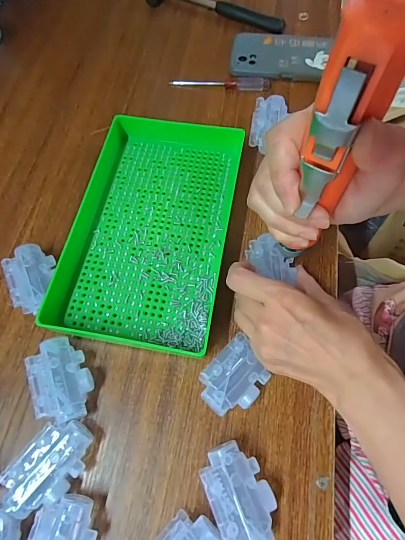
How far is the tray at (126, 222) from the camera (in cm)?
33.9
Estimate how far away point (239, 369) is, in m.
0.27
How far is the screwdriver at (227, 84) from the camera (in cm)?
44.0
